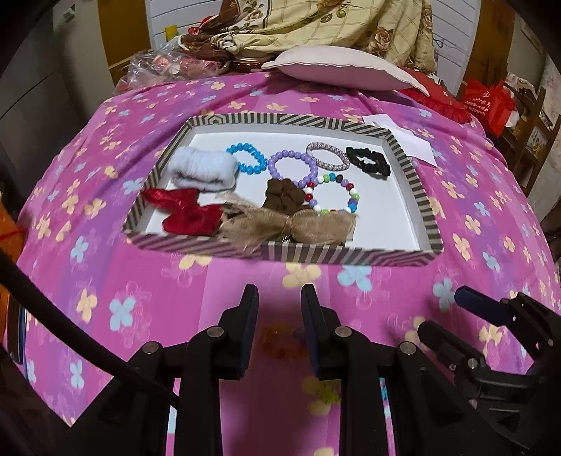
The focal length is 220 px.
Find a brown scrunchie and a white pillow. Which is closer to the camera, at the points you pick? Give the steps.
Brown scrunchie: at (285, 198), depth ≈ 21.8 cm
White pillow: at (333, 65), depth ≈ 35.7 cm
Depths: 21.8 < 35.7
Answer: brown scrunchie
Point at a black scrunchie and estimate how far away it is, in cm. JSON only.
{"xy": [380, 167], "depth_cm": 27.2}
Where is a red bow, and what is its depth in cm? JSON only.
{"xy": [189, 219], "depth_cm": 18.8}
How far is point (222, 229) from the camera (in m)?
0.161
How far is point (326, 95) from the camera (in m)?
0.444
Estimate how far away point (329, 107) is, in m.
0.403
